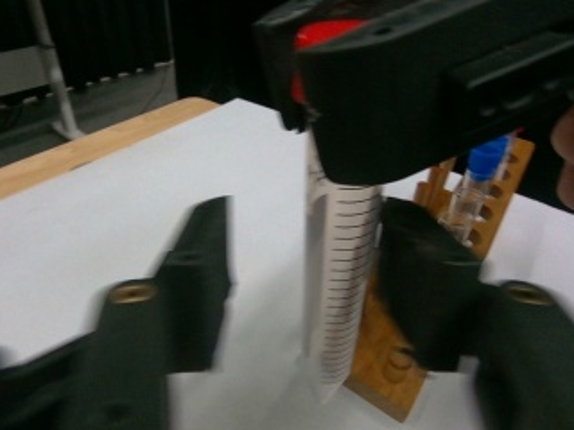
Q: If you measured from the camera, would the spot at pixel (567, 244) or the spot at pixel (252, 393) be closer?
[A] the spot at pixel (252, 393) [B] the spot at pixel (567, 244)
A: [A] the spot at pixel (252, 393)
Q: Under 1.2 inches from the camera, the spot at pixel (192, 276)?
[A] No [B] Yes
A: [A] No
Q: How far into the scene is the spot at pixel (47, 242), counting from the camera?
[A] 12.6 inches [B] 7.7 inches
A: [A] 12.6 inches
Q: Tell me whether the spot at pixel (266, 219) is closer to the camera than the spot at pixel (70, 162).
[A] No [B] Yes
A: [B] Yes
